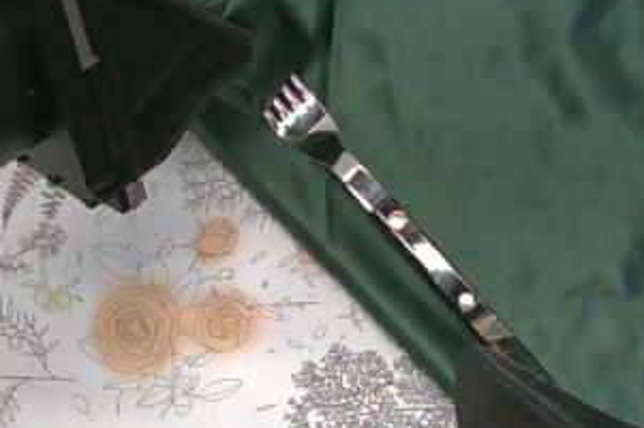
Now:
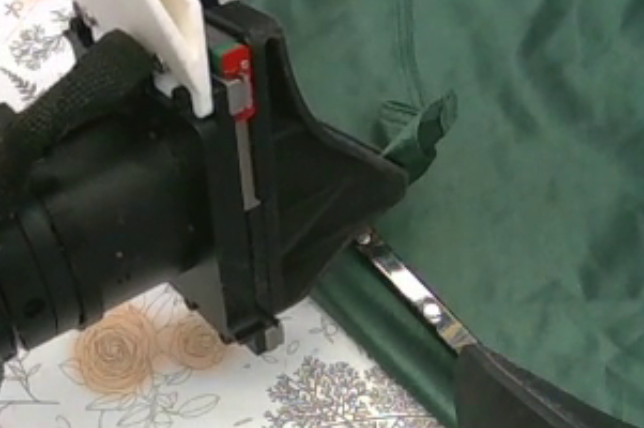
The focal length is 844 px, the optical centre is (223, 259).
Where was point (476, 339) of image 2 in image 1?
[511, 332]
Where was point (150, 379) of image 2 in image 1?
[172, 361]
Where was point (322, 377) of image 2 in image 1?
[348, 365]
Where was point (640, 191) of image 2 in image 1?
out of view
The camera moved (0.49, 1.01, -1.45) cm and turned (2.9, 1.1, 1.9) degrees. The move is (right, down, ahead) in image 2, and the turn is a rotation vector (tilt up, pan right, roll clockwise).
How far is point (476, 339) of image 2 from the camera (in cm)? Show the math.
In image 1: (511, 332)
Lens distortion: small
With the camera's turn undone = (511, 332) rotated by (-2.9, -1.1, -1.9) degrees = (497, 365)
Parallax in y = 365 - 339 = 26 px
Pixels from centre = 365 - 259 = 106 px
Depth = (focal length * move down - pixels from centre * move ahead) / parallax = (844 * 1.01 - 106 * (-1.45)) / 26 = (852.44 - (-153.7)) / 26 = 1006.14 / 26 = 38.7 cm
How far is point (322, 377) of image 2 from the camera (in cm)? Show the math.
In image 1: (348, 365)
Lens distortion: small
With the camera's turn undone = (348, 365) rotated by (-2.9, -1.1, -1.9) degrees = (337, 404)
Parallax in y = 404 - 377 = 27 px
Pixels from centre = 404 - 259 = 145 px
Depth = (focal length * move down - pixels from centre * move ahead) / parallax = (844 * 1.01 - 145 * (-1.45)) / 27 = (852.44 - (-210.25)) / 27 = 1062.69 / 27 = 39.4 cm
